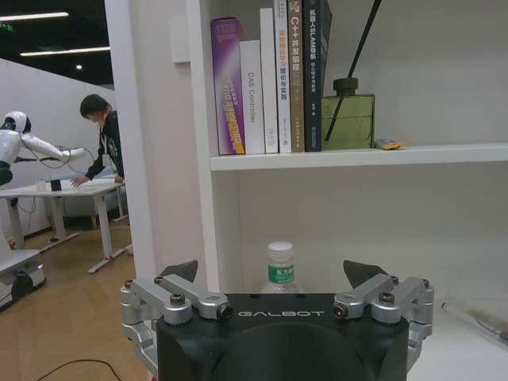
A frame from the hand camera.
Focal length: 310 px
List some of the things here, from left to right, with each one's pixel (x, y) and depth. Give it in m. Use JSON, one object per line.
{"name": "purple book", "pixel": [225, 32], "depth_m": 0.465}
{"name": "white book", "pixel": [250, 51], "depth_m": 0.466}
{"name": "white book", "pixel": [267, 20], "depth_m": 0.450}
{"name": "clear plastic bottle", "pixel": [281, 268], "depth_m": 0.481}
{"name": "white book", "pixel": [281, 87], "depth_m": 0.467}
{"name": "brown book", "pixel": [295, 28], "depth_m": 0.450}
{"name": "black book", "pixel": [317, 14], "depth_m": 0.445}
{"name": "green glass diffuser bottle", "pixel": [348, 118], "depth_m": 0.524}
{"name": "clear plastic pen", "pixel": [497, 327], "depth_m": 0.561}

